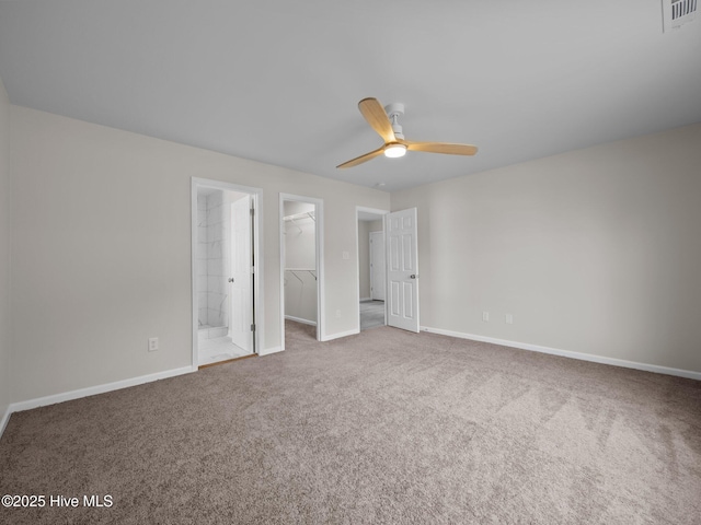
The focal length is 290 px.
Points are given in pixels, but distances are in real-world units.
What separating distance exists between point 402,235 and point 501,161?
1827 mm

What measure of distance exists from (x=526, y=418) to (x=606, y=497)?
73 cm

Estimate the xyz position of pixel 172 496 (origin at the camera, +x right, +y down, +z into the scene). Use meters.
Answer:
(-0.88, 1.15, 1.45)

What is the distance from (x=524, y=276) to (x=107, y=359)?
472cm

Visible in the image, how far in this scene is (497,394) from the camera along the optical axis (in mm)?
2559

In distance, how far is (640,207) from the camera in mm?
3098

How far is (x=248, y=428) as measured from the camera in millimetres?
2059

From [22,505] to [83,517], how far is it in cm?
37

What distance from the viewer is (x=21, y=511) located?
4.52 ft

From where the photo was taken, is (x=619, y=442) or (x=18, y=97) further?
(x=18, y=97)

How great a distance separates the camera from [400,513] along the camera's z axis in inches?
52.7

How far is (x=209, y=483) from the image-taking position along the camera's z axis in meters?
1.53

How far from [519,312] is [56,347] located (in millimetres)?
4943

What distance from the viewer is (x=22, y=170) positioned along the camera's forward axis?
235 cm

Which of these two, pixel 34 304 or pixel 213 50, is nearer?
pixel 213 50

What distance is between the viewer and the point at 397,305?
5.19m

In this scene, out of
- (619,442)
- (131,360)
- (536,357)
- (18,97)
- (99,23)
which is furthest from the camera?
(536,357)

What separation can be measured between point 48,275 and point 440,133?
372 cm

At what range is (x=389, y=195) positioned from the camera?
5.46 metres

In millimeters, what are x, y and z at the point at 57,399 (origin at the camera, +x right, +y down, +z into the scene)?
(-2436, 1143, 2445)

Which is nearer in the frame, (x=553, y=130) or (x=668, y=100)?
(x=668, y=100)

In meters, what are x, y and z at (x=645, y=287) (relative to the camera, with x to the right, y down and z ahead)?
(3.08, 0.26, 3.07)

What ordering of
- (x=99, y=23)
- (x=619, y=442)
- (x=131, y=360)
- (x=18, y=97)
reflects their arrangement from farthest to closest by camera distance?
(x=131, y=360), (x=18, y=97), (x=619, y=442), (x=99, y=23)
